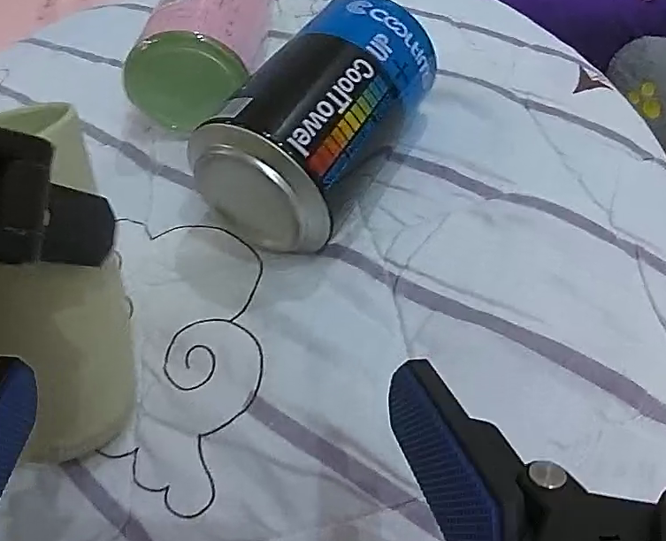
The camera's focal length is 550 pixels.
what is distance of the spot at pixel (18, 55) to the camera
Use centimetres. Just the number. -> 38.2
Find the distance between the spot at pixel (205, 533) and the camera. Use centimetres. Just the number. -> 15.2
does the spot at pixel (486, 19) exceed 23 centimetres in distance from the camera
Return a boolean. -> True
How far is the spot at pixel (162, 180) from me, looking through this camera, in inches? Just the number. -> 10.1
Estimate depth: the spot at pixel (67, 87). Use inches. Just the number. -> 13.1
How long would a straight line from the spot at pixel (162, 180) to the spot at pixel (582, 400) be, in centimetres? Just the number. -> 21.1
